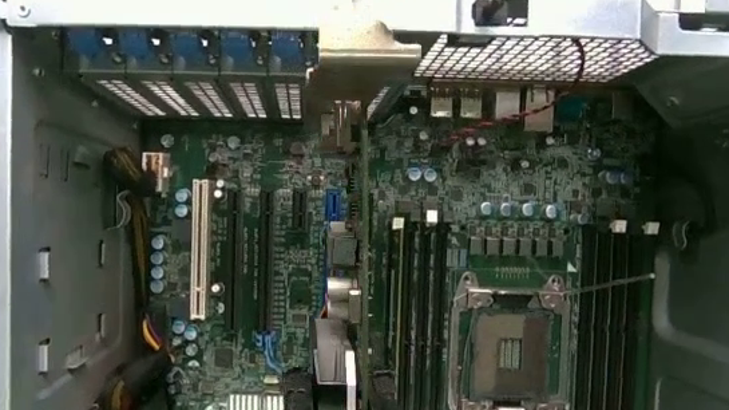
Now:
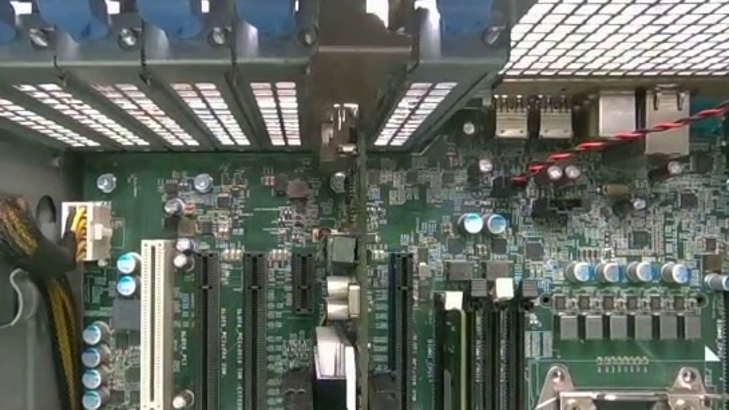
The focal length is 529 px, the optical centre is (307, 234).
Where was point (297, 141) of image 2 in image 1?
[298, 116]
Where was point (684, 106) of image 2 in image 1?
[550, 99]
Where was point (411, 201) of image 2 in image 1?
[374, 158]
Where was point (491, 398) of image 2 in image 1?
[423, 292]
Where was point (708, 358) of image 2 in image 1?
[569, 269]
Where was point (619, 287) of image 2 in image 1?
[513, 220]
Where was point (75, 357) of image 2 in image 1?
[146, 257]
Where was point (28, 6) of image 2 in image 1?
[158, 41]
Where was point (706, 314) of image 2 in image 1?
[570, 240]
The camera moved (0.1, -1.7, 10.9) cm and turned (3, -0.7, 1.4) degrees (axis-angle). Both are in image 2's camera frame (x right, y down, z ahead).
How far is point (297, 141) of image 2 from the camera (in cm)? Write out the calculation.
In image 1: (298, 116)
Lens distortion: small
Without the rotation = (298, 116) rotated by (-3, 0.7, -1.4) degrees = (302, 145)
Shift in x = 302 - 297 = 5 px, too small to triangulate
Estimated depth ~ 20.7 cm
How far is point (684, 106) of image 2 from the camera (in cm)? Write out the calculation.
In image 1: (550, 99)
Lens distortion: small
Without the rotation = (550, 99) rotated by (-3, 0.7, -1.4) degrees = (552, 122)
Shift in x = 552 - 684 = -132 px
Pixels from centre = 552 - 307 = 245 px
Depth = (focal length * move right - pixels from centre * move ahead) / shift = (529 * 0.1 - 245 * 10.9) / (-132) = (52.9 - 2670.5) / (-132) = -2617.6 / (-132) = 19.8 cm
